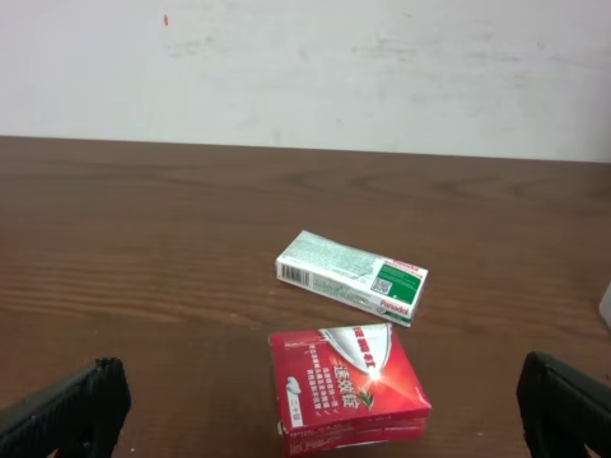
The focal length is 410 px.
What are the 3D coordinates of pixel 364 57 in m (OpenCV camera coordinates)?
(0.077, -0.220, 0.530)

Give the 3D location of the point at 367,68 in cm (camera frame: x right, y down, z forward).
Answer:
(8.1, -21.0, 53.7)

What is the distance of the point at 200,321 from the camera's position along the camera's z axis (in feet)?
1.07

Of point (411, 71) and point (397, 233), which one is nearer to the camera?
point (397, 233)

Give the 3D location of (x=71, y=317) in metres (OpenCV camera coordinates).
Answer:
(-0.183, 0.070, 0.326)

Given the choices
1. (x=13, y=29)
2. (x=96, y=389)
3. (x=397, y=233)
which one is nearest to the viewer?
(x=96, y=389)

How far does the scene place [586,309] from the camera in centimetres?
34.6

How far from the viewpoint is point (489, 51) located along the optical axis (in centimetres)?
51.8

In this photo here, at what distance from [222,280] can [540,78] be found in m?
0.48

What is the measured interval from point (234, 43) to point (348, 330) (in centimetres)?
41.2

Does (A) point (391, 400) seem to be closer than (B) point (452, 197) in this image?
Yes

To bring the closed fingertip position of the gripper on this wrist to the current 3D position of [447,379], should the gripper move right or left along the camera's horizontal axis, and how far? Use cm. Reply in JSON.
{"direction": "right", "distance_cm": 9.8}

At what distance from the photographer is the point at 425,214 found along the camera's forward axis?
1.544 ft

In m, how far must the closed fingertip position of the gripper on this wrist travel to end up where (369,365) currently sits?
0.17

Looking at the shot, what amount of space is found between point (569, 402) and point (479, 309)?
29.3cm

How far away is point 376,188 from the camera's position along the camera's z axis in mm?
517

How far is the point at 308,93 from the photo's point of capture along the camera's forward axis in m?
0.56

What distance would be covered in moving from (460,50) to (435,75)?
0.134 feet

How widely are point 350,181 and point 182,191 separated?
209mm

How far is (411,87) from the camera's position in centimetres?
54.9

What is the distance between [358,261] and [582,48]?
431mm

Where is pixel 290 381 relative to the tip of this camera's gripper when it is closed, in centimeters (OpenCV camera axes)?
(-0.9, 5.5, 14.5)

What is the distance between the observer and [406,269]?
343 mm

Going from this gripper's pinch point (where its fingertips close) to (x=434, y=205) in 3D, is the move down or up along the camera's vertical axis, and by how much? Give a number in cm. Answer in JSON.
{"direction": "up", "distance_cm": 6.2}

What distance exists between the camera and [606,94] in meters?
0.54

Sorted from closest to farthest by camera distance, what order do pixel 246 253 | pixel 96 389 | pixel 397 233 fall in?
pixel 96 389 < pixel 246 253 < pixel 397 233

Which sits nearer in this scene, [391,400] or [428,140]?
[391,400]
